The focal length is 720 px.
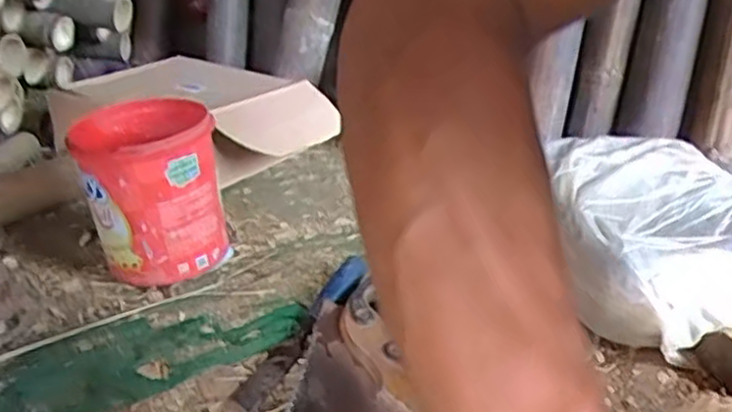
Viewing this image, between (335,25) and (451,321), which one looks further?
(335,25)

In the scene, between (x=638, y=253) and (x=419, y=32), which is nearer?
(x=419, y=32)

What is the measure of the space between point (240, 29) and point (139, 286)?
64.5 cm

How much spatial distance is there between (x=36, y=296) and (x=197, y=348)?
0.192 m

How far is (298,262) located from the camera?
0.785 metres

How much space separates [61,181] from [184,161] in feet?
0.755

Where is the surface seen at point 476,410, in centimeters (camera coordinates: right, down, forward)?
(3.3, 6.1, 21.7)

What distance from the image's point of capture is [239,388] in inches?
24.36

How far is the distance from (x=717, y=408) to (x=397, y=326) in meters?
0.442

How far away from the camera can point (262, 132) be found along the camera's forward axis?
0.914 metres

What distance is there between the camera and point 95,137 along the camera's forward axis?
2.504 ft

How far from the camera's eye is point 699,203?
2.582 feet

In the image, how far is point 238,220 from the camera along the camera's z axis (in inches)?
34.45

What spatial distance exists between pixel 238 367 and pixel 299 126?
0.422 meters

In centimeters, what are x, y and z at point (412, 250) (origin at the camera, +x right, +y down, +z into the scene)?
(1.5, 1.5, 23.9)

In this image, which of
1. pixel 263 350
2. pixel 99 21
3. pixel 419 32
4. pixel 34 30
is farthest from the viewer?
pixel 99 21

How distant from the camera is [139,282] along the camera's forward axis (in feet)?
2.412

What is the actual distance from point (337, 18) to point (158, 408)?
75.4cm

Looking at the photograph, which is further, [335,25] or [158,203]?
[335,25]

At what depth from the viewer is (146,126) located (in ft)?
2.592

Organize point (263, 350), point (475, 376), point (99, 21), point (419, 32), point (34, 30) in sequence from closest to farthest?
1. point (475, 376)
2. point (419, 32)
3. point (263, 350)
4. point (34, 30)
5. point (99, 21)

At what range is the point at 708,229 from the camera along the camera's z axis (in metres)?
0.749

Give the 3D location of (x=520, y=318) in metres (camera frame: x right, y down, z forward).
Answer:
(0.048, 0.035, 0.225)
